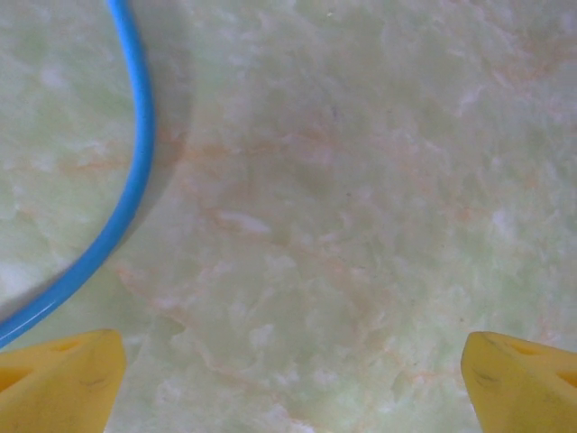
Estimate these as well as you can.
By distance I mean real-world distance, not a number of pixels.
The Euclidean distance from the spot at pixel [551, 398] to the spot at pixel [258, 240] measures 15 cm.
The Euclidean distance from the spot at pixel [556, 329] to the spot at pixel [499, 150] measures 18 cm.
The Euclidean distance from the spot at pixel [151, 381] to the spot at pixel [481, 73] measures 31 cm.
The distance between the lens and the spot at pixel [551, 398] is 6 cm.
